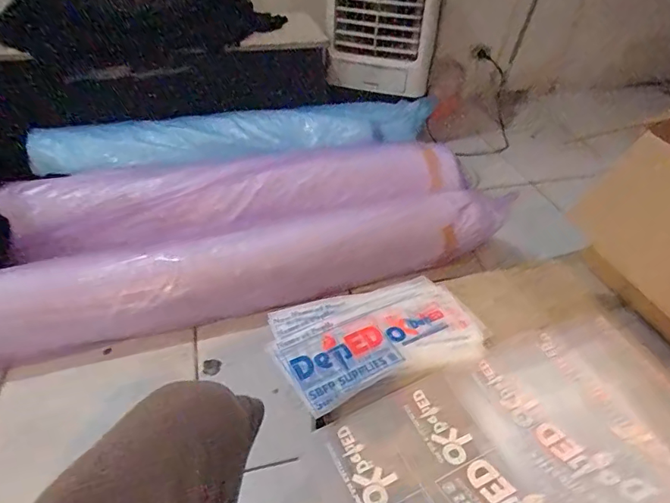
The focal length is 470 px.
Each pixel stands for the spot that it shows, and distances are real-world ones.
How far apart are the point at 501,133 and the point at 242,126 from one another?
1.207 metres

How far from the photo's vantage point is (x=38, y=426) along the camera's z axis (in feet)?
3.015

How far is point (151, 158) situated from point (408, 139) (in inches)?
31.92

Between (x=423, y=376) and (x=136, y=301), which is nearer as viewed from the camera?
(x=423, y=376)

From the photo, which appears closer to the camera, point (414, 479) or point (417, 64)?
point (414, 479)

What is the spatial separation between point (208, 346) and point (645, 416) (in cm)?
83.5

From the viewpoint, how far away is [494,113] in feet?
6.773

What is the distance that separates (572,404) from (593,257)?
28.3cm

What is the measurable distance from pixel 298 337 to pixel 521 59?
2054 mm

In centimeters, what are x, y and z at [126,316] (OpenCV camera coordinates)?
(-44.3, 13.8, 100.7)

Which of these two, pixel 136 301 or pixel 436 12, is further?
pixel 436 12

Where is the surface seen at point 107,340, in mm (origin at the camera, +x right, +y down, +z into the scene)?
(-492, 192, 1021)

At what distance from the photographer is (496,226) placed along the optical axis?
4.241 ft

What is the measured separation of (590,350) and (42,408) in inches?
39.13

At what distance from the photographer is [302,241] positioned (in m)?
1.125

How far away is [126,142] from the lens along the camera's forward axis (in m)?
1.278

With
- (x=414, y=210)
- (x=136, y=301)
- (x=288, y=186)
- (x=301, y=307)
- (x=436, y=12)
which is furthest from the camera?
(x=436, y=12)

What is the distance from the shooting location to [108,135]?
125.0cm

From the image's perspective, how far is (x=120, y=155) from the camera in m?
1.288

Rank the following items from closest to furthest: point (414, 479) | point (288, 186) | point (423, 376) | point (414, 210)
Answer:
point (414, 479)
point (423, 376)
point (414, 210)
point (288, 186)

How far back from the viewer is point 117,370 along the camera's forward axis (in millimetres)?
1028

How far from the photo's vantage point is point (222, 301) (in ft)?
3.494

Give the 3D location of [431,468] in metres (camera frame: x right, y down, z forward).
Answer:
(0.105, 0.235, 0.511)
